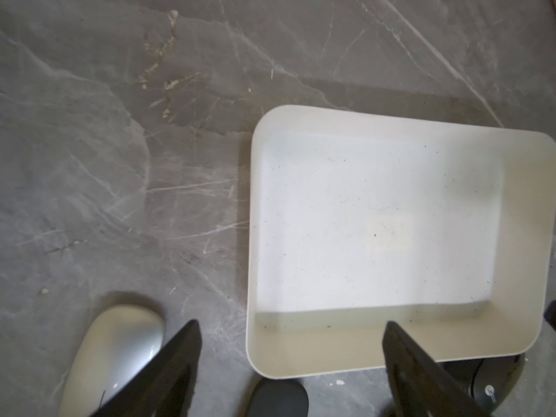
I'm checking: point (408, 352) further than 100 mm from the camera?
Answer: No.
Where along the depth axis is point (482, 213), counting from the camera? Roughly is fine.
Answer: Estimated at 228 mm.
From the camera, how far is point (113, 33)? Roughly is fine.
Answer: Estimated at 172 mm.
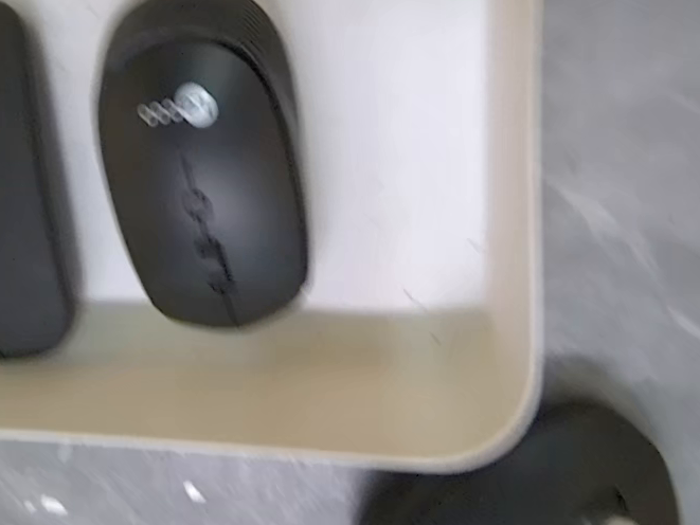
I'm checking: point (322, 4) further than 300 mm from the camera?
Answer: No.
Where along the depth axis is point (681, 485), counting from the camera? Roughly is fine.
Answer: Estimated at 246 mm.
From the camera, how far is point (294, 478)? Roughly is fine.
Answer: Estimated at 255 mm.
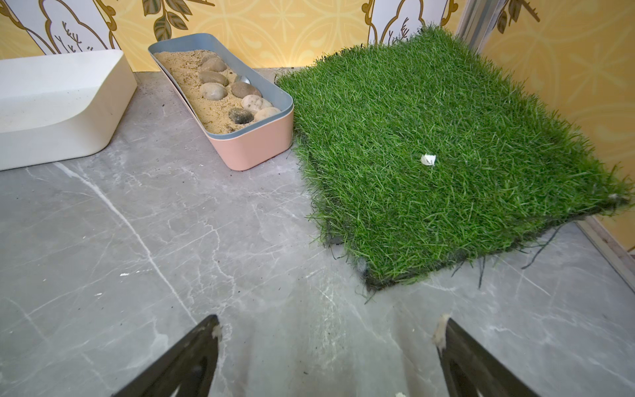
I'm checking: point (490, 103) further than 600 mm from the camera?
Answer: No.
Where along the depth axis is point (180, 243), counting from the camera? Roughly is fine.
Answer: Estimated at 187 mm.
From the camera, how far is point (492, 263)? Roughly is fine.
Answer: Estimated at 179 mm.
